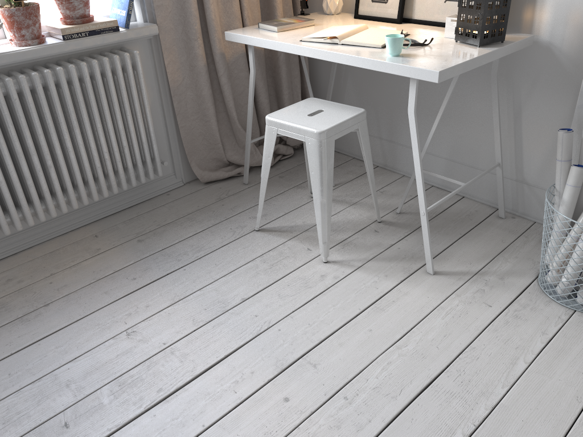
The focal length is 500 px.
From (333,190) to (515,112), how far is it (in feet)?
2.96

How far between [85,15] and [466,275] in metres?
1.82

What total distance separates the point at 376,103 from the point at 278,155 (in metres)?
0.63

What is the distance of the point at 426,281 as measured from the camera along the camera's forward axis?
1900mm

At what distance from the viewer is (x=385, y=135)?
2.67m

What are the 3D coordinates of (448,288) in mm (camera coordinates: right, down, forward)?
(578, 264, 1861)

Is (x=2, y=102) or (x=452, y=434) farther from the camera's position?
(x=2, y=102)

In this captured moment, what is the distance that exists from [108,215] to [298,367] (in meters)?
1.35

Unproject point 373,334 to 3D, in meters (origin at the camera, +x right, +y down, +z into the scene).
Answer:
(0.27, 0.39, 1.67)

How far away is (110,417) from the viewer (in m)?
1.44

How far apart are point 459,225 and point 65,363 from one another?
165cm

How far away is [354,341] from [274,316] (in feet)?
0.98

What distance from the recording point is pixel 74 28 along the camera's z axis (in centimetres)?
200

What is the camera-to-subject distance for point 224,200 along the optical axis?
2518mm

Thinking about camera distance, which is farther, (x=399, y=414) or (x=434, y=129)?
(x=434, y=129)

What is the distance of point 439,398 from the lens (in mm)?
1444

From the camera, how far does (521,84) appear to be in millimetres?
2046

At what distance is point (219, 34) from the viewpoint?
2.34m

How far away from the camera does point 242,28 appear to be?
2.28 m

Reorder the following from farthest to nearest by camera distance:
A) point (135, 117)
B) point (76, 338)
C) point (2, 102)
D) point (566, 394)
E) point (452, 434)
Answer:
point (135, 117) → point (2, 102) → point (76, 338) → point (566, 394) → point (452, 434)

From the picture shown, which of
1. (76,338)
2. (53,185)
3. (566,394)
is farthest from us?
(53,185)

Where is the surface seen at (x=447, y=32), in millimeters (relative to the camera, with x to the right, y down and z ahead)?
(593, -700, 1915)

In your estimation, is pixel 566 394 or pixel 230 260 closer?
pixel 566 394
